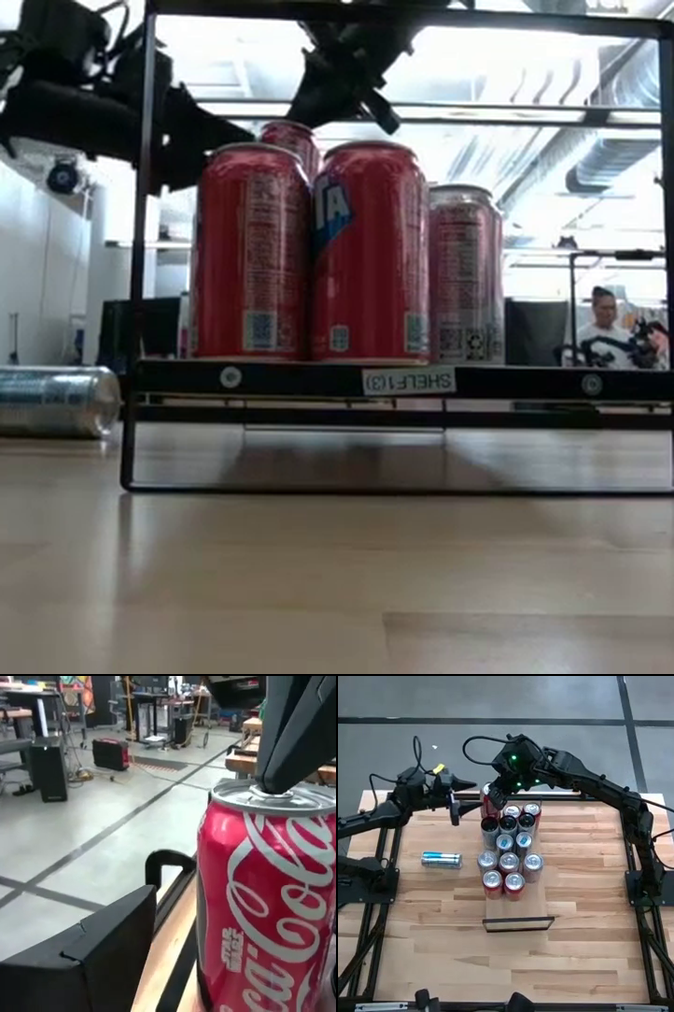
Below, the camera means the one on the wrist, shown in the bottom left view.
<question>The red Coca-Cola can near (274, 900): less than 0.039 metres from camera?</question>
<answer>No.</answer>
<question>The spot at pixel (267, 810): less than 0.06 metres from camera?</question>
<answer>No.</answer>
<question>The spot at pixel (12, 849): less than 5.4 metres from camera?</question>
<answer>Yes.</answer>
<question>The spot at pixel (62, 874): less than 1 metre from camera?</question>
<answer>No.</answer>
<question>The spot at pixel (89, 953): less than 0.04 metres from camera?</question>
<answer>No.</answer>
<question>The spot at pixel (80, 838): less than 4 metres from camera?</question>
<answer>Yes.</answer>
